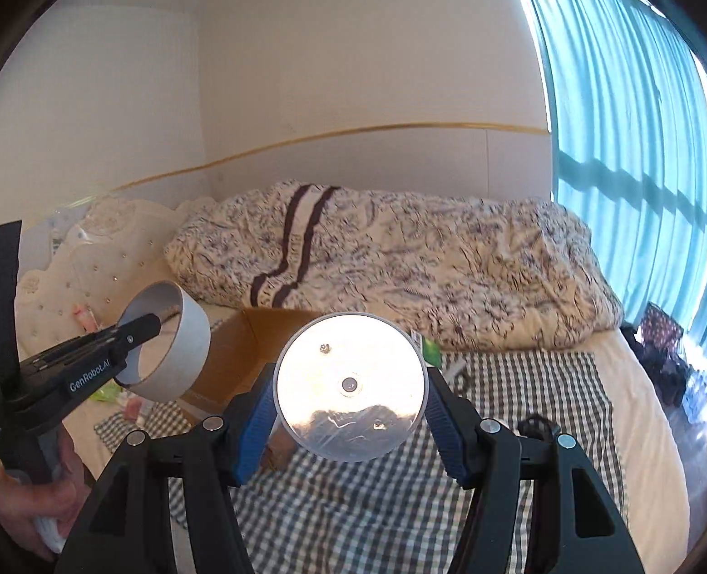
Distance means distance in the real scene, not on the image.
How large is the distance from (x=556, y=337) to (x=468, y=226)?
43.2 cm

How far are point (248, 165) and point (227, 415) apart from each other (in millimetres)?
1788

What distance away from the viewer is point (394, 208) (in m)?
0.949

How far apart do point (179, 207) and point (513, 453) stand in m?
1.871

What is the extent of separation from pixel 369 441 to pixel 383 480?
36.0cm

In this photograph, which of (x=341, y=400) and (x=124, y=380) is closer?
(x=341, y=400)

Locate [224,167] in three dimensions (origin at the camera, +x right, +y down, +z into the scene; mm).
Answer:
(-857, -811, 1618)

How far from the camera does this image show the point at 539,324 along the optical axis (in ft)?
1.718

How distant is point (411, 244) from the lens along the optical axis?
2.831 ft

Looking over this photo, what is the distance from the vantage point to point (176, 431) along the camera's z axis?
1.470ft

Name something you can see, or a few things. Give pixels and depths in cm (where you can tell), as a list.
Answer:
- checked cloth [557,400]: 40.0 cm
- clear bottle [350,387]

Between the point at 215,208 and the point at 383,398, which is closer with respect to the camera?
the point at 383,398

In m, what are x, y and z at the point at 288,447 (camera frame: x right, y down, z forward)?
(-0.105, 0.256, 0.388)

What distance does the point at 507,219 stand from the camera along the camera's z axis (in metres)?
0.766

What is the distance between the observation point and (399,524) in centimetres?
28.0

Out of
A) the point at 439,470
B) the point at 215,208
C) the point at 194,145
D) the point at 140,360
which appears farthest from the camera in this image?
the point at 194,145

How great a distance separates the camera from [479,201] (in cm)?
88.5

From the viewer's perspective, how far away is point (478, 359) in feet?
1.838
